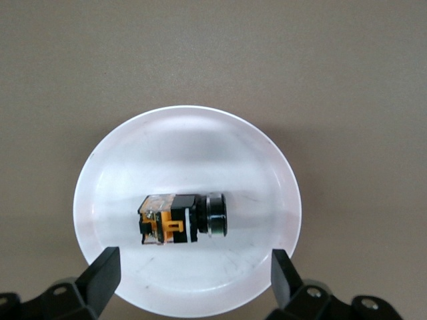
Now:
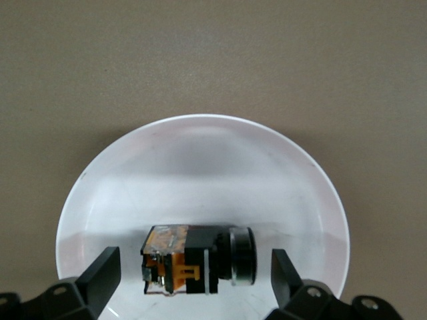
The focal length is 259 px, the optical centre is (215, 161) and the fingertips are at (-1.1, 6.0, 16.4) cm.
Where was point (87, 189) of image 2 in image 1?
[94, 167]
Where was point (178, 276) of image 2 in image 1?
[167, 229]
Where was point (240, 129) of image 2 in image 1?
[213, 117]
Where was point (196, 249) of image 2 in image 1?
[180, 209]
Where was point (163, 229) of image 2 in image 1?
[156, 197]
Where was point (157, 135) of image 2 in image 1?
[148, 123]
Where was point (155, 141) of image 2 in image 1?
[146, 128]
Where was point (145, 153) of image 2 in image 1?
[139, 137]
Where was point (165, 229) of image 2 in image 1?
[157, 197]
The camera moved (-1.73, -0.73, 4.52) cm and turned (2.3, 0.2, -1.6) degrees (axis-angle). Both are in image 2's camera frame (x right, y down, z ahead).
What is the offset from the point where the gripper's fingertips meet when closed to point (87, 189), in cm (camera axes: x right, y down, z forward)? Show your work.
Same point in image 1: (94, 167)
Lens distortion: small
With the camera's turn undone = (94, 167) rotated by (-2.3, -0.2, 1.6) degrees = (92, 174)
Disparity in y = 174 - 189 = -15 px
Pixels from centre = 174 - 161 = 13 px
Depth = (focal length · move down - pixels from centre · move ahead) / disparity = (259 · (-0.73) - 13 · 4.52) / (-15) = (-189.07 - 58.76) / (-15) = -247.83 / (-15) = 16.5 cm
Right of the camera = (x - centre x) · depth / focal length = (87 - 215) · 16.5 / 259 = -8.2 cm
Down from the camera = (y - centre y) · depth / focal length = (189 - 161) · 16.5 / 259 = 1.8 cm
From the fingertips = (right, down, depth) - fingertips = (-8.2, 1.8, 16.5) - (-1.1, 6.0, 16.4) = (-7.1, -4.2, 0.1) cm
Would the fingertips close on that exact spot? no
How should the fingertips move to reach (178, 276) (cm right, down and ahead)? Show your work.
Same point in image 1: (167, 229)
Lens distortion: small
With the camera's turn undone = (167, 229) rotated by (-2.3, -0.2, 1.6) degrees = (163, 239)
Disparity in y = 239 - 276 = -37 px
Pixels from centre = 239 - 161 = 78 px
Depth = (focal length · move down - pixels from centre · move ahead) / disparity = (259 · (-0.73) - 78 · 4.52) / (-37) = (-189.07 - 352.56) / (-37) = -541.63 / (-37) = 14.6 cm
Right of the camera = (x - centre x) · depth / focal length = (178 - 215) · 14.6 / 259 = -2.1 cm
Down from the camera = (y - centre y) · depth / focal length = (276 - 161) · 14.6 / 259 = 6.5 cm
From the fingertips = (right, down, depth) - fingertips = (-2.1, 6.5, 14.6) - (-1.1, 6.0, 16.4) = (-1.0, 0.5, -1.8) cm
Would the fingertips close on that exact spot? yes
